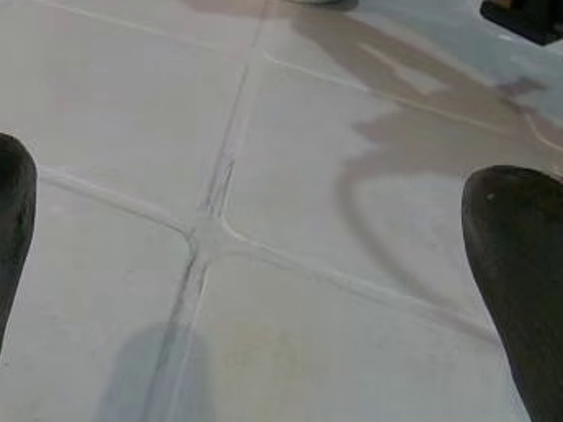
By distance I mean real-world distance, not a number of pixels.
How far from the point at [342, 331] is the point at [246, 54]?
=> 14.4 centimeters
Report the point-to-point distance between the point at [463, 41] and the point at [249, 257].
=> 20.3 centimeters
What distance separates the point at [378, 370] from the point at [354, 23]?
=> 20.5 centimeters
